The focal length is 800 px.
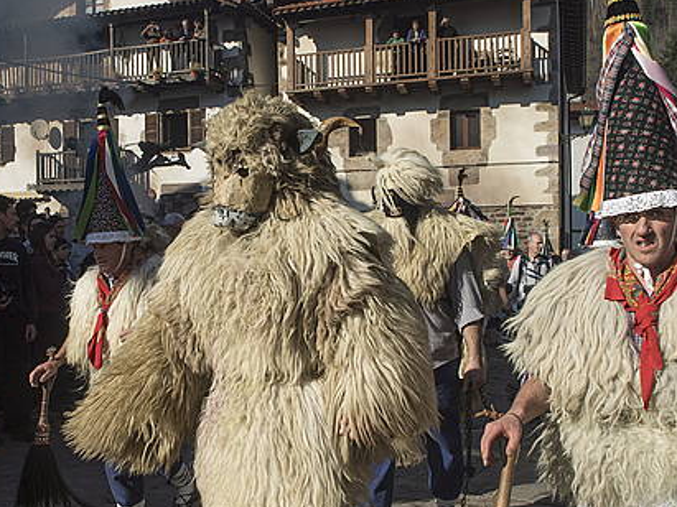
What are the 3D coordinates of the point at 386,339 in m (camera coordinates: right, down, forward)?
(0.15, 0.28, 2.65)

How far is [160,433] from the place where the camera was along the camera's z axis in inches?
115

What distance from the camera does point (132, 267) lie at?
420 cm

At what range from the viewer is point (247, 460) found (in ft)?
8.44

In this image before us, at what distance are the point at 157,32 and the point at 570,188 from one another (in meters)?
12.7

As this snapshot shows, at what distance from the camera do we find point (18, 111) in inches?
956

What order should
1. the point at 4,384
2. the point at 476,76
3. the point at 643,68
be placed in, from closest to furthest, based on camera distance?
the point at 643,68
the point at 4,384
the point at 476,76

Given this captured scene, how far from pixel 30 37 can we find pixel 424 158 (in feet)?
72.8

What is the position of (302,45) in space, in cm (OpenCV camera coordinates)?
(-108, -615, 2347)

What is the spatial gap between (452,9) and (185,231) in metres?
20.6

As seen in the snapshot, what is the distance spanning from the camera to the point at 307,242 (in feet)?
8.95

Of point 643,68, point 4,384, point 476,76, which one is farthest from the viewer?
point 476,76

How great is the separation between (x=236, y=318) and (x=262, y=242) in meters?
0.28

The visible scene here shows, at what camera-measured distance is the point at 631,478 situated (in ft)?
8.08

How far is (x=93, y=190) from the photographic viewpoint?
13.7 feet

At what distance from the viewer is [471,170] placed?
2212cm

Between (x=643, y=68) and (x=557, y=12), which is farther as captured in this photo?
(x=557, y=12)

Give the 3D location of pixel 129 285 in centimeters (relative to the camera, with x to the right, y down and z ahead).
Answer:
(-109, 17, 409)

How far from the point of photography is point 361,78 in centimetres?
2205

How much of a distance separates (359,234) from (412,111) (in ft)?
65.8

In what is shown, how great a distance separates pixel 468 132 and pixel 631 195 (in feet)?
66.2

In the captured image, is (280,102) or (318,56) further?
(318,56)
